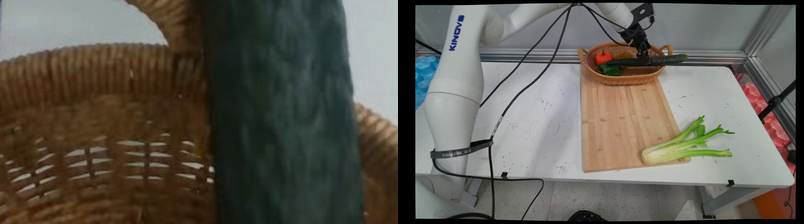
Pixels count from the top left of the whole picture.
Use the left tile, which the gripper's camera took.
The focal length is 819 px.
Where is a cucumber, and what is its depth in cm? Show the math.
Location: (274, 100)
Edge pixels: (208, 92), (351, 80)
Apparent size = sqrt((351 - 208)**2 + (92 - 80)**2) = 144 px
True size ~ 3.6 cm
Distance = focal length * true size / apparent size = 819 * 3.6 / 144 = 20.5 cm
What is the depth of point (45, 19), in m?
0.392
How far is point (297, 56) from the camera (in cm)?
20.3
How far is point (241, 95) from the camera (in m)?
0.207
